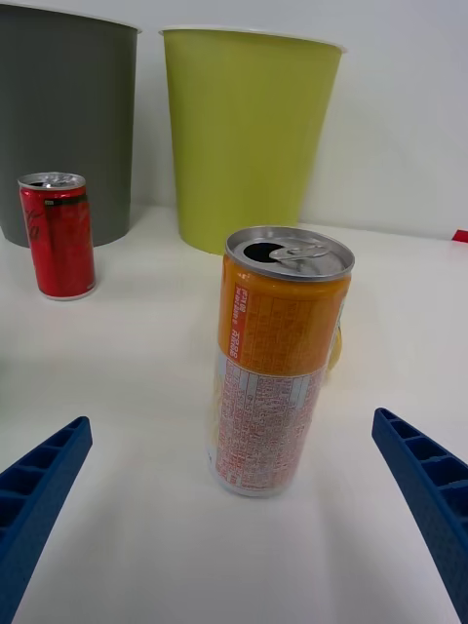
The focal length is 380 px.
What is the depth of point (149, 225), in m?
0.546
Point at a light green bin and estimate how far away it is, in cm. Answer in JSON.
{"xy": [249, 137], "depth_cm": 39.5}
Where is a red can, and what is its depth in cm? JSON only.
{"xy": [58, 235], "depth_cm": 32.2}
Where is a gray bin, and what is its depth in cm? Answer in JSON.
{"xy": [68, 128], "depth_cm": 37.7}
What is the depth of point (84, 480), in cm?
20.6
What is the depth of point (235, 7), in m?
0.476
